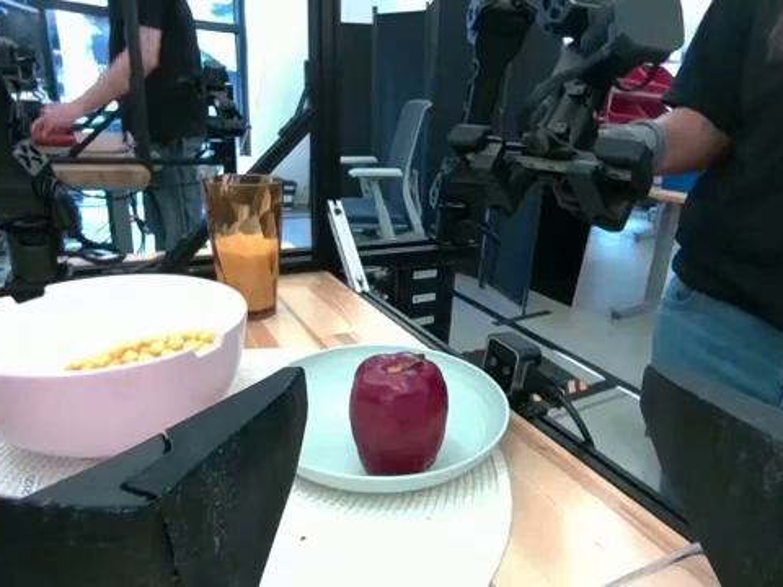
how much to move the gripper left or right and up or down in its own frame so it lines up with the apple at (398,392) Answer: 28 mm left, 109 mm down
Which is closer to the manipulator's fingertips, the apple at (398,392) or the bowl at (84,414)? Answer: The apple
